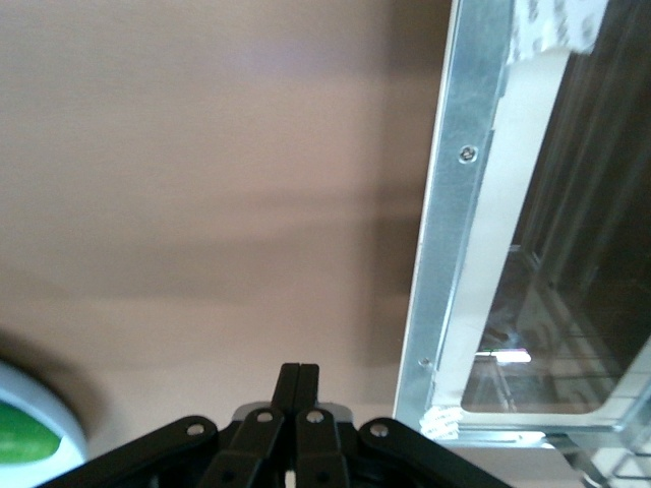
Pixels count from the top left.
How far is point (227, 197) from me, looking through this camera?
About 0.197m.
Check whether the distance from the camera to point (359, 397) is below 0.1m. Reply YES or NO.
NO
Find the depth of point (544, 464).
0.354m from the camera.
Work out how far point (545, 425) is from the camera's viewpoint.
I'd estimate 0.253m.
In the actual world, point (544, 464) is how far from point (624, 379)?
My estimate is 0.166m.
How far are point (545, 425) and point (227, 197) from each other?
Around 0.245m, point to point.
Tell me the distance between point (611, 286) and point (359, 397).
0.182m or so.
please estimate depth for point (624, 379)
0.238m.
